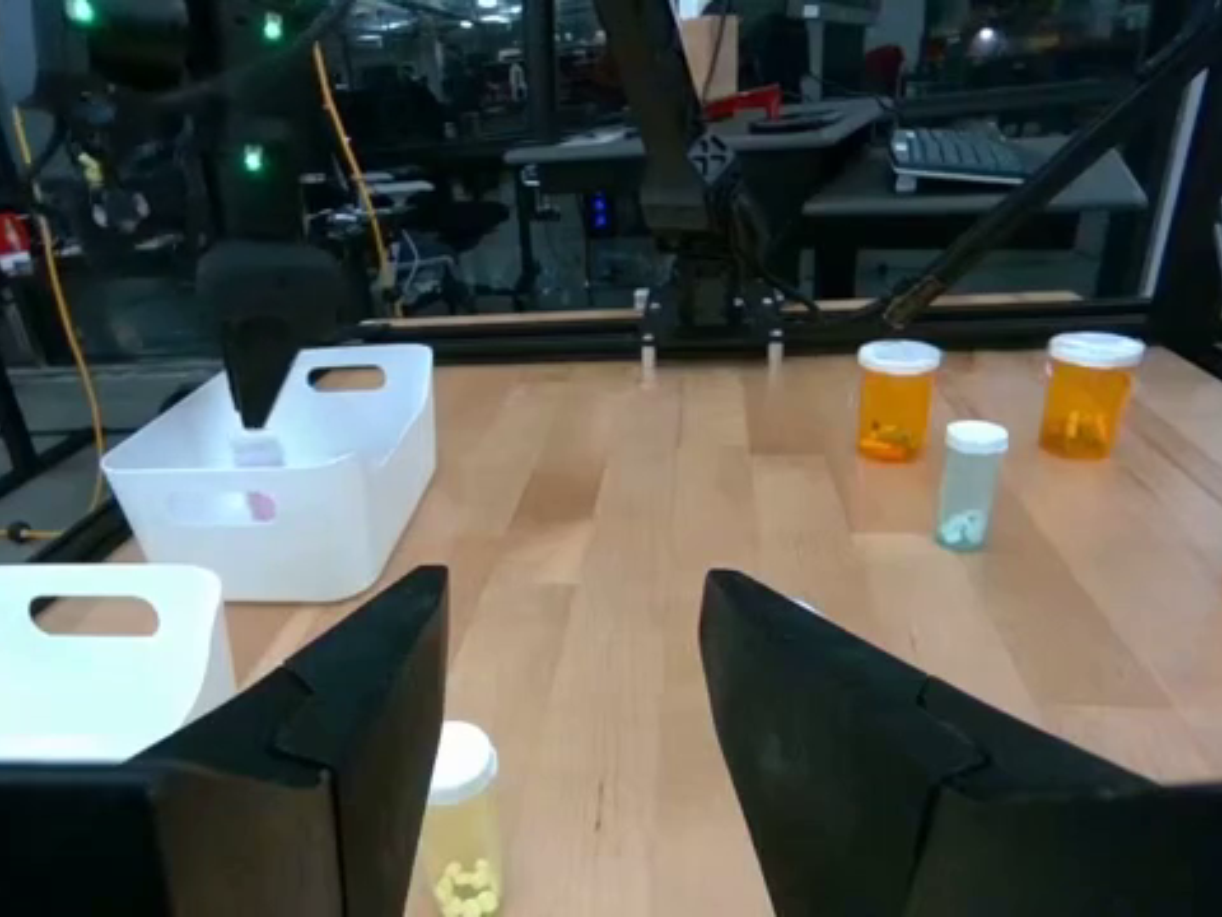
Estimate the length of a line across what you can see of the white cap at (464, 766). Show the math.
True size ≈ 2.2 cm
Edge pixels: (458, 801), (473, 726)
Size in pixels = sqrt((473 - 458)^2 + (801 - 726)^2) = 76 px
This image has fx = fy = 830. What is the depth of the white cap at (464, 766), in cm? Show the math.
Distance from the camera = focal length * true size / size in pixels = 830 * 2.2 / 76 = 24.0 cm
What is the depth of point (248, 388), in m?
0.425
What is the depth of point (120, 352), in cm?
339.2
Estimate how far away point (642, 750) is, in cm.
32.1
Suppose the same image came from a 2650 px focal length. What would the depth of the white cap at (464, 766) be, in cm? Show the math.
Distance from the camera = focal length * true size / size in pixels = 2650 * 2.2 / 76 = 76.7 cm
